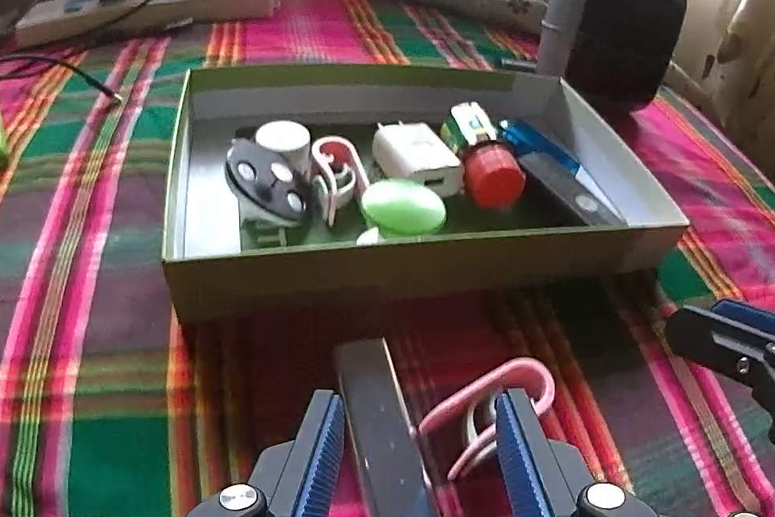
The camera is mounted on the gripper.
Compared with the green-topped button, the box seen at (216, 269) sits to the left in the photo.
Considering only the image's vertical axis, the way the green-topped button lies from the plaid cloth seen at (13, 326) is up.
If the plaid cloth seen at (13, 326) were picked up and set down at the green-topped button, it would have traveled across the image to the right.
